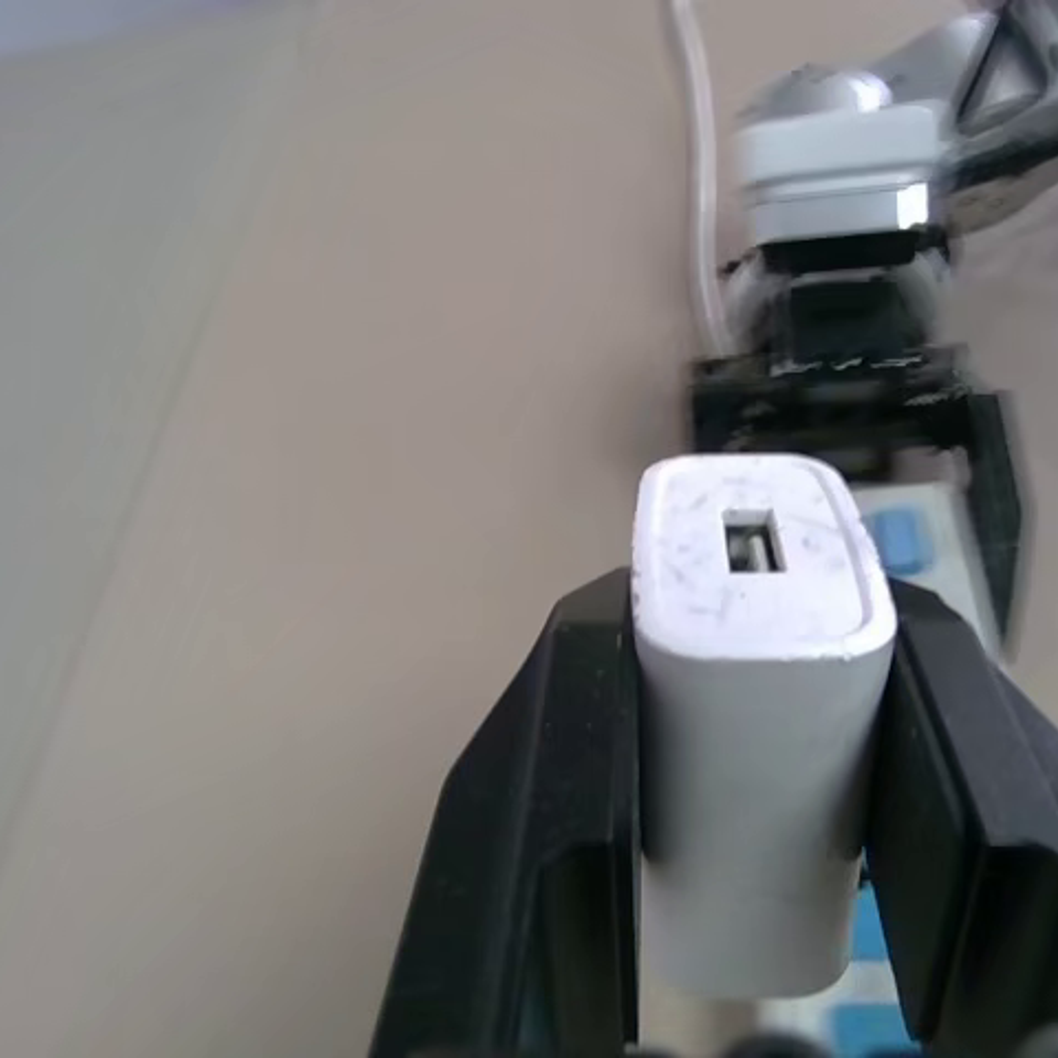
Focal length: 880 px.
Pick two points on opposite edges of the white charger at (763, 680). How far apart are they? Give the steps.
Physical span ≈ 5.6 cm
Opposite edges: (763, 455), (763, 997)
Span in pixels = 997 − 455 = 542 px
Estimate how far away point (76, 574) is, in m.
0.314
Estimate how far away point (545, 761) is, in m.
0.063
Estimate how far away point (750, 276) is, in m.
0.264
